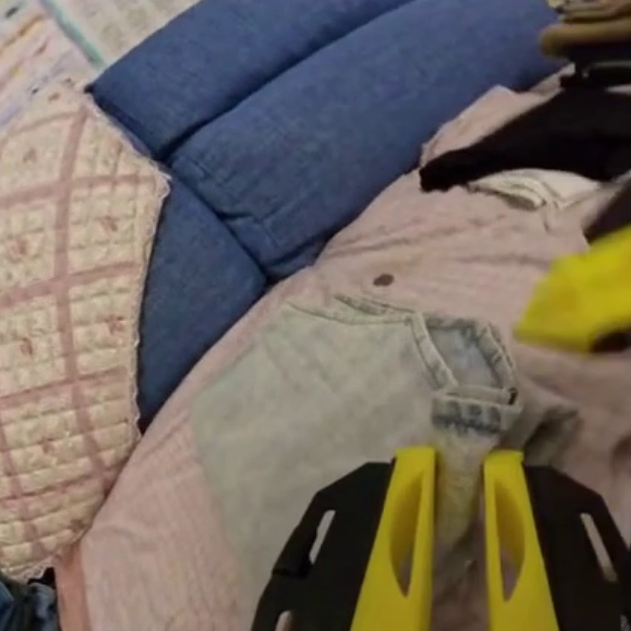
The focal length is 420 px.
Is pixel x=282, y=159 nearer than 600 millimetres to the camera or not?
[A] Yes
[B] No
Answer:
B
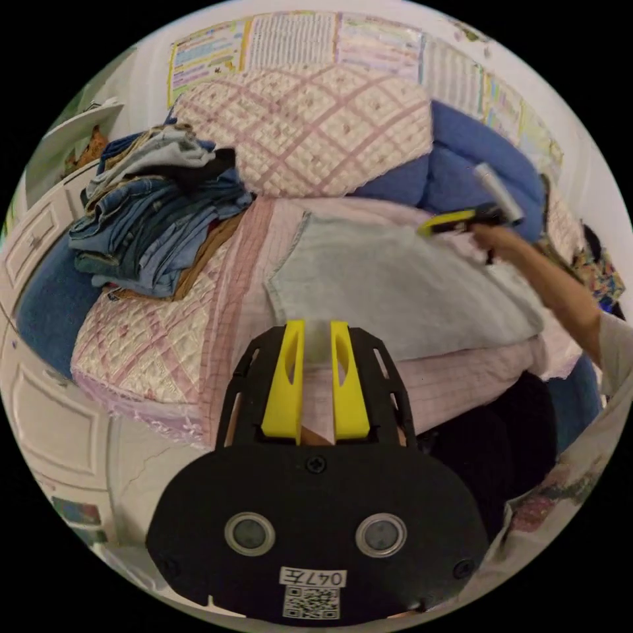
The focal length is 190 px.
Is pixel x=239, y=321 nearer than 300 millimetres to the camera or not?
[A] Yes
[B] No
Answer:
B
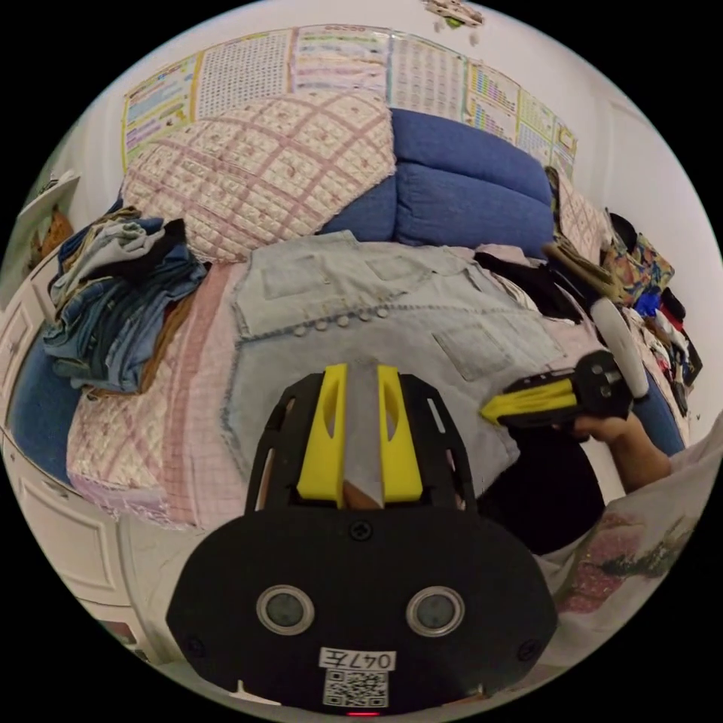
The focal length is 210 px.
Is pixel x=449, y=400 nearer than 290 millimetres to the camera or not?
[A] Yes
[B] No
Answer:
B
